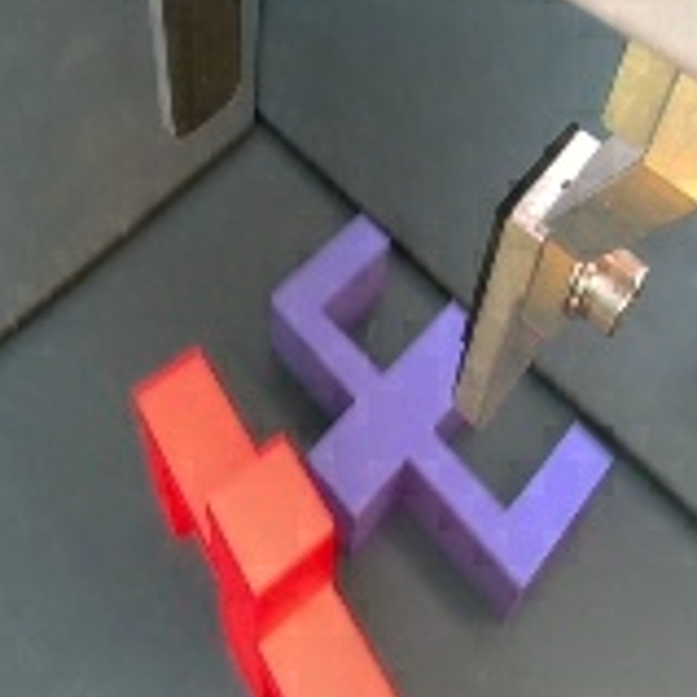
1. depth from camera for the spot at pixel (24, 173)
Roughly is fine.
Approx. 35 cm
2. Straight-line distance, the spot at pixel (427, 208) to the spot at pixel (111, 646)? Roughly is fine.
Approx. 24 cm
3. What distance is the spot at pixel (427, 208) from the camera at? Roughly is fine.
Approx. 39 cm
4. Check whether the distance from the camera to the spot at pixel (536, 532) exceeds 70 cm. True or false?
False
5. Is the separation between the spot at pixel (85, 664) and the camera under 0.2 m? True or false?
False
